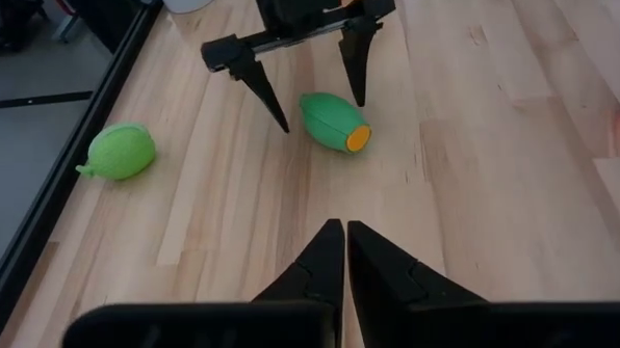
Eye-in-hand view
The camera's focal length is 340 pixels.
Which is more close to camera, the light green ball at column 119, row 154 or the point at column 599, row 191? The point at column 599, row 191.
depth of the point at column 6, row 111 Roughly 79.8 inches.
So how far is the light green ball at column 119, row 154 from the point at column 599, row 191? Roughly 17.7 inches.
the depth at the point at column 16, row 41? Roughly 94.6 inches.
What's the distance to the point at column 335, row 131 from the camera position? Roughly 12.2 inches.
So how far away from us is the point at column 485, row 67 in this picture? Roughly 14.7 inches.
